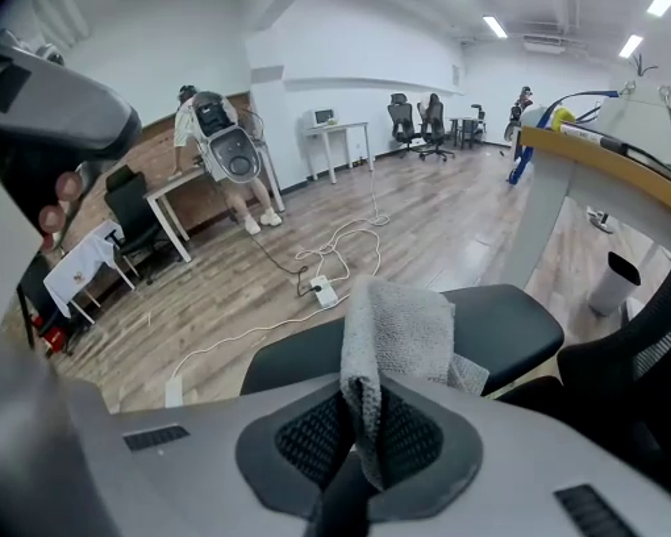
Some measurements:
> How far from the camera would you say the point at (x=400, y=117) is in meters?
around 2.96 meters
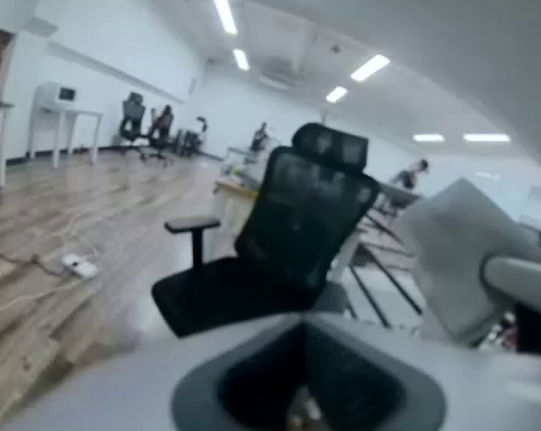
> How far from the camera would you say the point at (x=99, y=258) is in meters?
around 1.31 meters
